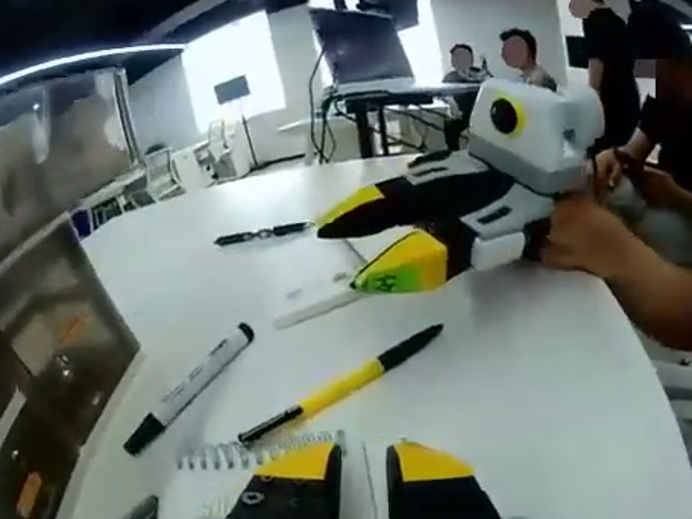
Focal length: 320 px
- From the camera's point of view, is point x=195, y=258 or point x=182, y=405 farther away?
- point x=195, y=258
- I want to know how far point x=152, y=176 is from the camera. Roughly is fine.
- Around 307 cm.
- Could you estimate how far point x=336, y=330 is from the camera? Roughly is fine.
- Depth: 23 cm.
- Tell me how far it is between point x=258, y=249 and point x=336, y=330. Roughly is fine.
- roughly 18 cm
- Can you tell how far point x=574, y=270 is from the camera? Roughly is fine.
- It's roughly 23 cm from the lens.
